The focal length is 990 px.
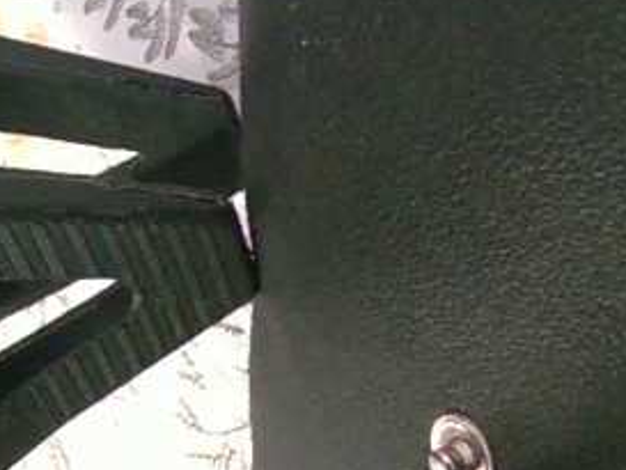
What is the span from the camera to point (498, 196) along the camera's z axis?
84mm

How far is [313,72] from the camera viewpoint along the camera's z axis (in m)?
0.105

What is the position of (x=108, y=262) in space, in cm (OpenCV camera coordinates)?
(-2.4, 0.4, 12.5)

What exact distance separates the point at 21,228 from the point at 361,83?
0.046 meters

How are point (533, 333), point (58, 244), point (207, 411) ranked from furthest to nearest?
point (207, 411)
point (58, 244)
point (533, 333)

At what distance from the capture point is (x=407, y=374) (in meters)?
0.102

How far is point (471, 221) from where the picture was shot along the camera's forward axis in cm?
8.7

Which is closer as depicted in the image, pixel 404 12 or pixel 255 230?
pixel 404 12

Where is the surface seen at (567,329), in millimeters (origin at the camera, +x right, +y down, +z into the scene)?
(21, 8, 80)

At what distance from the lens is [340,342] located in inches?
4.43

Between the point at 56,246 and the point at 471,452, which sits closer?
the point at 471,452

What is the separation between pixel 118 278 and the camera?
12.7 centimetres

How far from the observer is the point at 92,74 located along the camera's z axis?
14.5cm

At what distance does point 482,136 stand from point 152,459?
0.181 meters

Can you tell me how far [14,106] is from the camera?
147mm

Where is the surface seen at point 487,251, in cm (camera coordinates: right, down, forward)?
(1.5, 0.1, 8.6)

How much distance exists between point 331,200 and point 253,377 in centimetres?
4.3

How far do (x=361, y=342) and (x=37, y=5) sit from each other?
0.500 ft

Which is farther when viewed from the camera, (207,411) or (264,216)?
(207,411)

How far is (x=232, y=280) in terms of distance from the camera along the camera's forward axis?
0.427ft

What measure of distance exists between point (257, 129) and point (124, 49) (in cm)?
7.8

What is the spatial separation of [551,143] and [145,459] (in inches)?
7.61

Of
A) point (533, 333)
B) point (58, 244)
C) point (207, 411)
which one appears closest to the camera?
point (533, 333)
